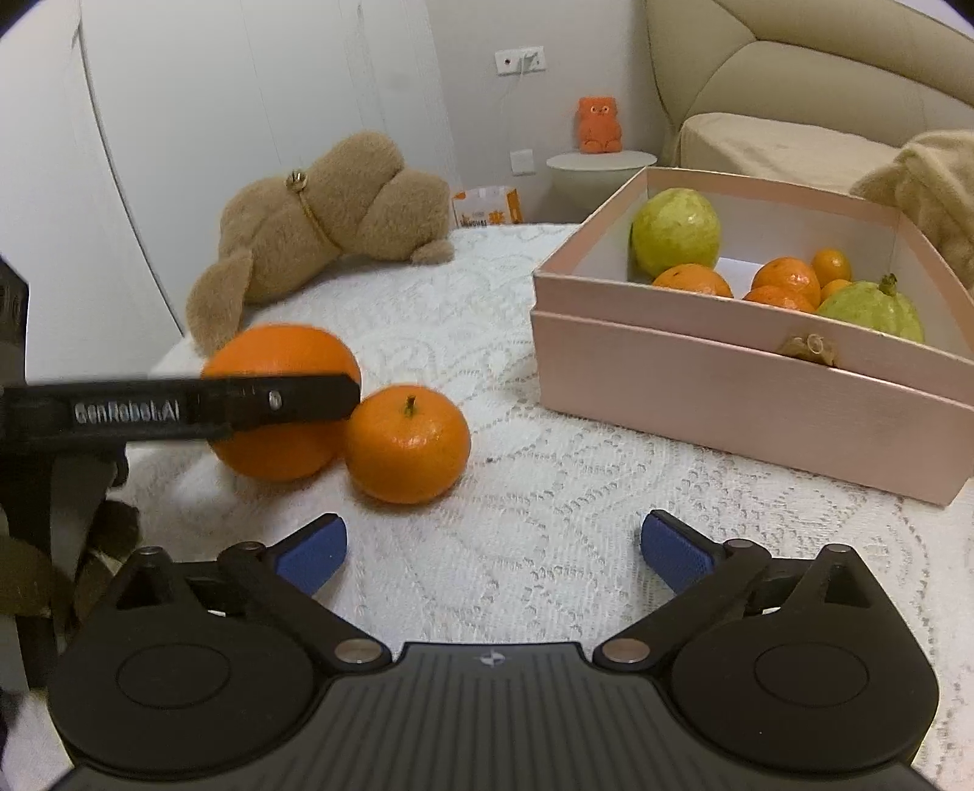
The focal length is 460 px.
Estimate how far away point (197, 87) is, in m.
0.534
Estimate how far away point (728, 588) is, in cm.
7.1
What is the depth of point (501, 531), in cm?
16.9
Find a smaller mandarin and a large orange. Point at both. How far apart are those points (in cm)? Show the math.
Smaller mandarin: at (406, 454), depth ≈ 16.4 cm
Large orange: at (274, 454), depth ≈ 17.6 cm
Offset in the image plane ≈ 6.0 cm
Depth offset = 17.6 - 16.4 = 1.2 cm
Total distance = √(offset in the image plane² + depth offset²) = √(6.0² + 1.2²) = 6.1 cm
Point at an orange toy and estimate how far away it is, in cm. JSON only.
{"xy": [599, 124], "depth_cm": 136.8}
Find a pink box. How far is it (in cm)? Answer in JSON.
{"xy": [730, 389], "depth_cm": 16.2}
